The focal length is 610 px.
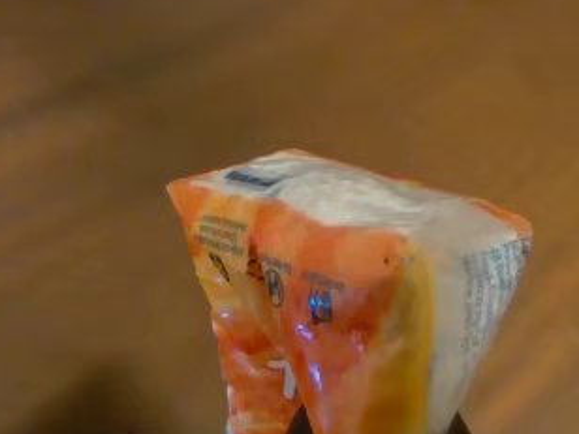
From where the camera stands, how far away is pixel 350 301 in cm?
6.7

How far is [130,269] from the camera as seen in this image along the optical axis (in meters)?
0.286

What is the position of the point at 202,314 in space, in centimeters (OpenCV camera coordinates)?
(-3.9, 4.5, 28.7)

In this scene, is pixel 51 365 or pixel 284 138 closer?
pixel 51 365

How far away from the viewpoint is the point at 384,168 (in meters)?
0.318

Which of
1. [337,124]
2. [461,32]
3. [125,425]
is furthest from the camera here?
[461,32]

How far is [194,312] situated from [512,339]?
16.3cm

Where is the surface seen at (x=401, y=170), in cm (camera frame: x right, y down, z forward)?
(6.0, -2.5, 31.9)

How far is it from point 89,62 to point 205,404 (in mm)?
169

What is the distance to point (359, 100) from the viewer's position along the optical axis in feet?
1.062

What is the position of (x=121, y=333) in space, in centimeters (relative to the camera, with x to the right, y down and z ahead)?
(-7.3, 5.2, 27.9)

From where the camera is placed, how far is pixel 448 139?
12.91 inches

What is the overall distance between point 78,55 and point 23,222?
0.273 feet

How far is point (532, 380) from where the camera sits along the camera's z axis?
1.004ft

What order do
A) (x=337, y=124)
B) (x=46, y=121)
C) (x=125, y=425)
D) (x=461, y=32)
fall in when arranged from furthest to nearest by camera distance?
(x=461, y=32), (x=337, y=124), (x=46, y=121), (x=125, y=425)

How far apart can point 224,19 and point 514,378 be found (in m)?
0.238

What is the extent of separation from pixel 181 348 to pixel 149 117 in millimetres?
110

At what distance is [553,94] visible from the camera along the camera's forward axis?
34.6cm

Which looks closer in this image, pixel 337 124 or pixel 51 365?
pixel 51 365

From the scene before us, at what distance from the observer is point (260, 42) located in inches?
12.64

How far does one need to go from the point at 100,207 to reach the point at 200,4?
115mm

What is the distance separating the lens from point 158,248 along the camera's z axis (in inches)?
11.41
